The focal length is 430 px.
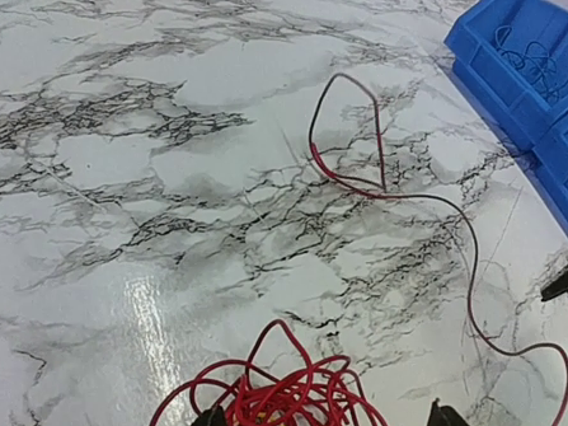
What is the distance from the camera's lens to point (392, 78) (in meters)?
0.372

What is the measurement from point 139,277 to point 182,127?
10.5 centimetres

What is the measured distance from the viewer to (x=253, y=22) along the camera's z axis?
1.183 ft

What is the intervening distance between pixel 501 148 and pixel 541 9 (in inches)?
7.78

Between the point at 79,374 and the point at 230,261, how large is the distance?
9.3cm

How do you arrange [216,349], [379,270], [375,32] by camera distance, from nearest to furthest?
1. [216,349]
2. [379,270]
3. [375,32]

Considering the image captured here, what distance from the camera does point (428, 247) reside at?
261 mm

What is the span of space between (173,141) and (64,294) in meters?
0.113

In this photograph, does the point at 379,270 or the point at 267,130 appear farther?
the point at 267,130

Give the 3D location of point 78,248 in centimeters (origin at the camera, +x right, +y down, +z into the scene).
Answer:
(-10.2, 1.8, 19.5)

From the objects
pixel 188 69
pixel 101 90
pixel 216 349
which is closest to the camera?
pixel 216 349

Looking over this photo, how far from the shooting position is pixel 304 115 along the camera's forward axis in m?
0.302

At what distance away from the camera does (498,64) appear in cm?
35.2

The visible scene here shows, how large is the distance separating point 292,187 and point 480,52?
257 millimetres

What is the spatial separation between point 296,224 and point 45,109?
173 millimetres

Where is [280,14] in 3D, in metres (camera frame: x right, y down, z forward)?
(-0.006, -0.191, 0.385)

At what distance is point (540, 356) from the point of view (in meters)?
0.233

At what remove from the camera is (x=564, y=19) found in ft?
1.381

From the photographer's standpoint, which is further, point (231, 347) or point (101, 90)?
point (101, 90)

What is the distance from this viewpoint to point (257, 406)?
0.540 ft

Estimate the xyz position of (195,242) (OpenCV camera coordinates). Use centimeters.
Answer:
(-4.6, 1.5, 21.8)

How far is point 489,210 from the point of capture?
30.3 centimetres

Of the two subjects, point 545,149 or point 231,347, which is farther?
point 545,149
